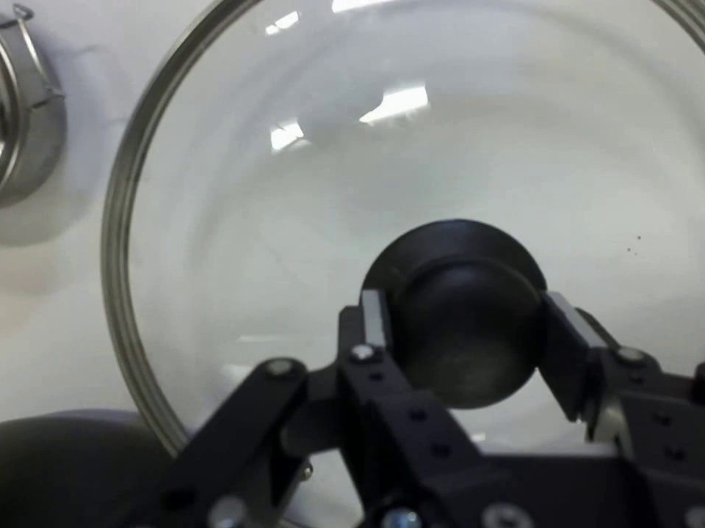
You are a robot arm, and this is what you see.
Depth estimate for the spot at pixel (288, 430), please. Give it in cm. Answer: Approx. 11.1 centimetres.
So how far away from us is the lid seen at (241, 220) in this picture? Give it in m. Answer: Approx. 0.252 metres.
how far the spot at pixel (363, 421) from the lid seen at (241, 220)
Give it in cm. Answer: Approx. 16.3 centimetres.
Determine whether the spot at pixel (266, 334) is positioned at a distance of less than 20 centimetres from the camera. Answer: No.
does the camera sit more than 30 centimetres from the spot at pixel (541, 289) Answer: No.
